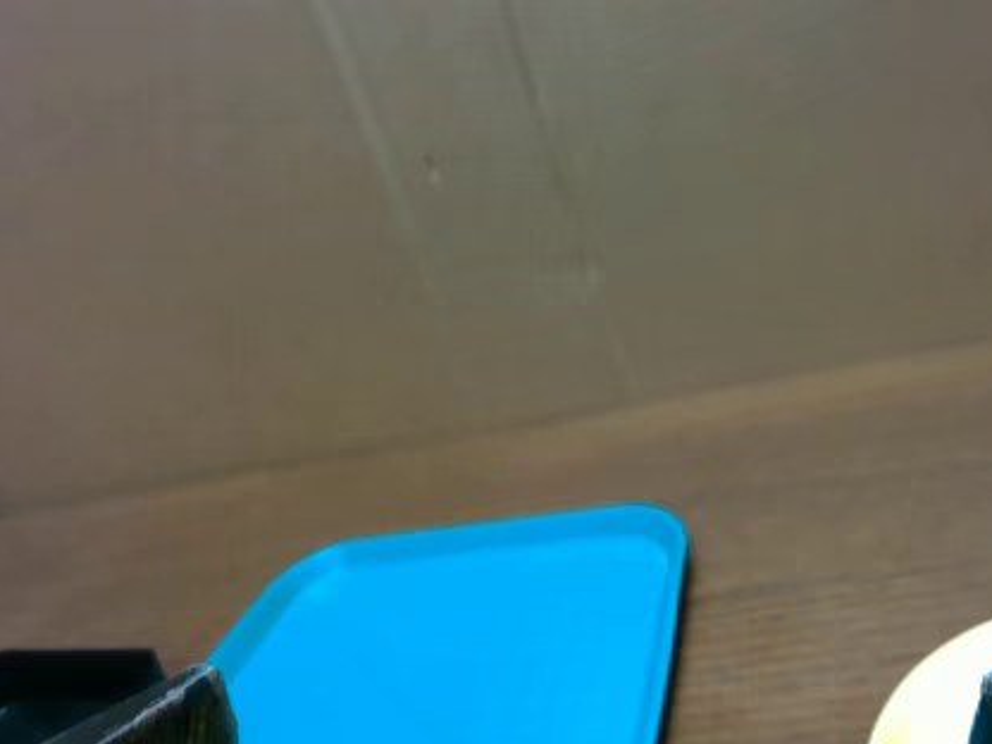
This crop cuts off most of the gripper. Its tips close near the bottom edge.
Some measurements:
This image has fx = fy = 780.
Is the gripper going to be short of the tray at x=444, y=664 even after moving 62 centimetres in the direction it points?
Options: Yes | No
No

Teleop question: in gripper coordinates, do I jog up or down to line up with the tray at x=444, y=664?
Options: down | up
down

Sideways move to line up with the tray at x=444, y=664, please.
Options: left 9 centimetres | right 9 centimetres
left 9 centimetres

